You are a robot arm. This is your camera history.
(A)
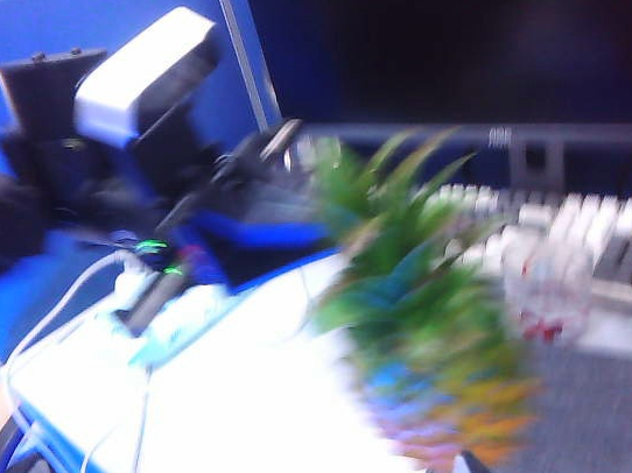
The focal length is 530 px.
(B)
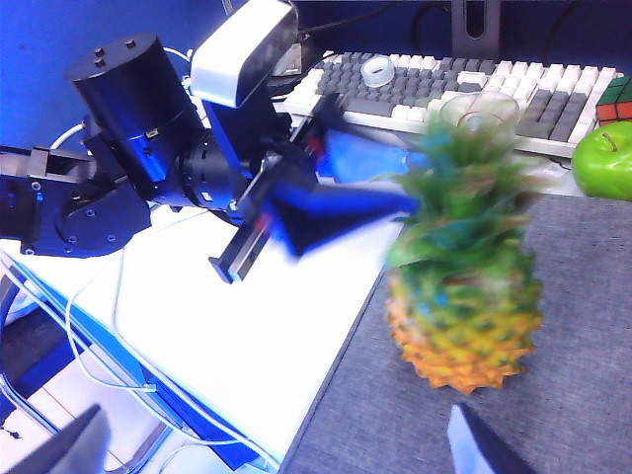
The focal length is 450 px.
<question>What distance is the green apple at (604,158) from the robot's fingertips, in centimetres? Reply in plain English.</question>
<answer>The straight-line distance between the gripper tips and the green apple at (604,158) is 44.6 centimetres.</answer>
